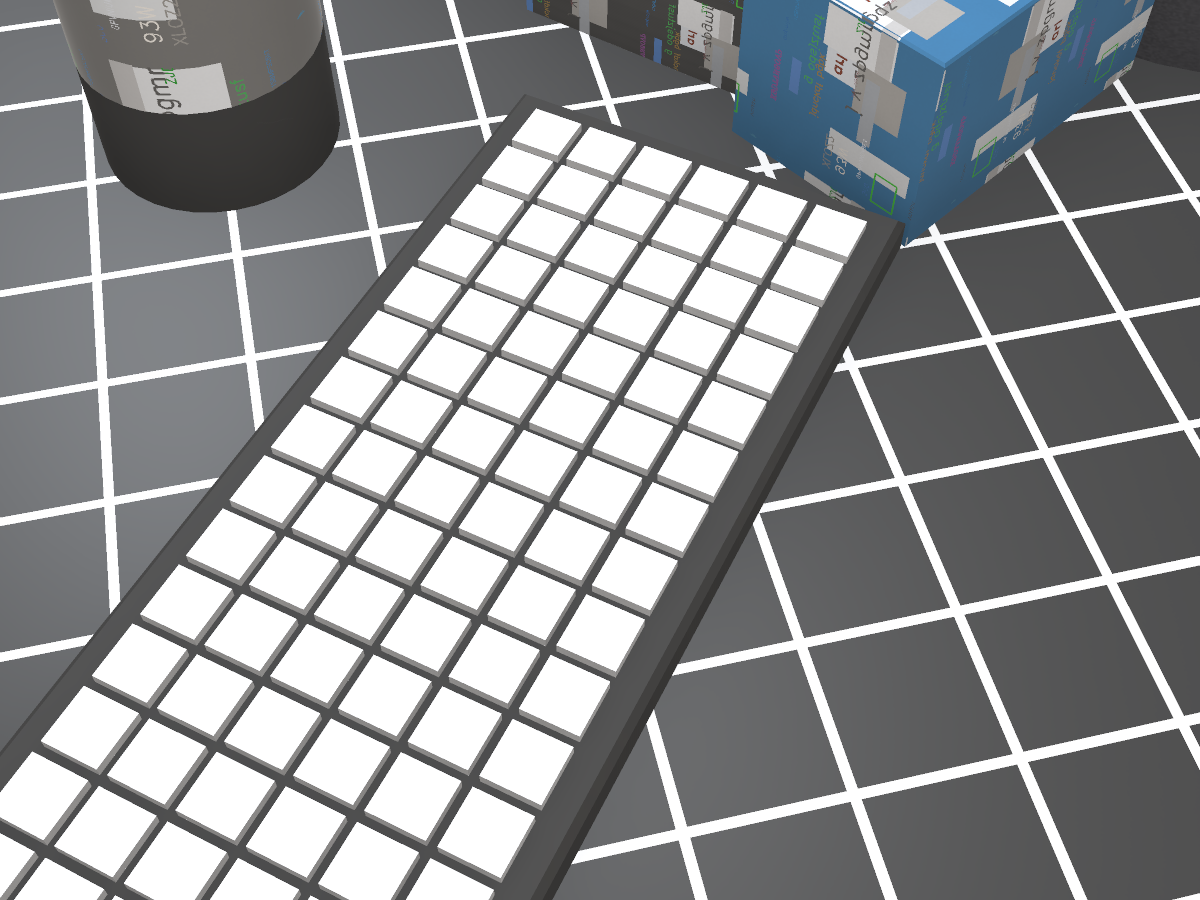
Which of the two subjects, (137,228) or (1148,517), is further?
(137,228)

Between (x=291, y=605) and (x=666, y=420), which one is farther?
(x=666, y=420)

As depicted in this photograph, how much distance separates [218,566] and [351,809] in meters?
0.07

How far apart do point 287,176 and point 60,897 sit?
0.778 ft

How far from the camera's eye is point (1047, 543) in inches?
16.27

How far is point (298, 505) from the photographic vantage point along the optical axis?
15.81 inches

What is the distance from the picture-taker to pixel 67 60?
1.739 ft

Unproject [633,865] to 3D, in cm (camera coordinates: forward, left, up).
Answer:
(36.0, -0.8, -9.6)

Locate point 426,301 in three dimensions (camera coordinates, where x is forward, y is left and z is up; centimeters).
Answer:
(44.2, 4.9, 4.2)

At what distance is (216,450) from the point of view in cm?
43.1

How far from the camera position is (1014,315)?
461 mm

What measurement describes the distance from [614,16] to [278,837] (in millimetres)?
302

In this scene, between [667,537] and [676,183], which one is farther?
[676,183]

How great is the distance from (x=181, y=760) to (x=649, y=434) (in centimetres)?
14.4

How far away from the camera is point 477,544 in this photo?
0.40 metres

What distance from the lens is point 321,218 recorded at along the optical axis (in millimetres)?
485

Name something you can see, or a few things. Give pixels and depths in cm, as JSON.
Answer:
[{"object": "keyboard", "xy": [454, 543], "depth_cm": 39.3}]

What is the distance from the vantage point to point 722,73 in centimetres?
51.5
